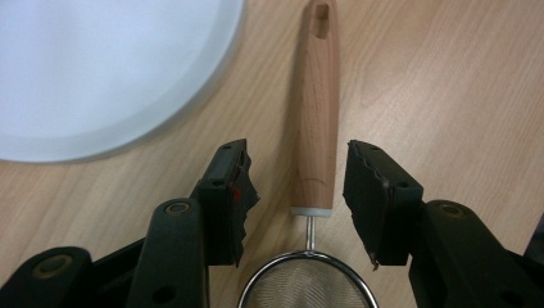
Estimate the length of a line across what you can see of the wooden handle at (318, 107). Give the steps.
Actual size ~ 1.9 cm
Edge pixels: (302, 106), (338, 109)
Size in pixels = sqrt((338 - 302)**2 + (109 - 106)**2) = 36 px
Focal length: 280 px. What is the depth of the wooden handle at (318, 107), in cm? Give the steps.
Distance = focal length * actual size / size in pixels = 280 * 1.9 / 36 = 14.8 cm
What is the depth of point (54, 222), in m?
0.152
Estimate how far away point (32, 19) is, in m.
0.150
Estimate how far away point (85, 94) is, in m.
0.148
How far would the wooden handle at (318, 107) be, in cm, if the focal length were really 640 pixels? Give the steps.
Distance = focal length * actual size / size in pixels = 640 * 1.9 / 36 = 33.8 cm
